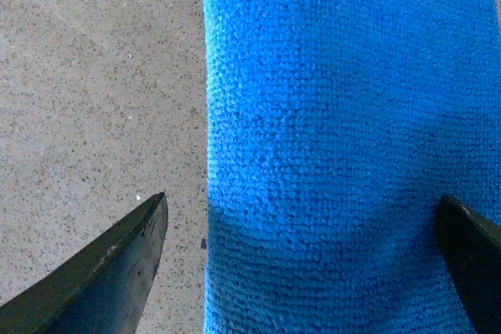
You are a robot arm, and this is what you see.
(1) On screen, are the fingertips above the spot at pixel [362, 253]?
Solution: yes
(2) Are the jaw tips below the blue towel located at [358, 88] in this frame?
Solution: yes
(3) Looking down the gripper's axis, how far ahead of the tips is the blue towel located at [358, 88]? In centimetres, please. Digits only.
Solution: 1.0
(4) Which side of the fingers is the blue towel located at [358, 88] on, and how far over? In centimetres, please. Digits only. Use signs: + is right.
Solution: +1.6
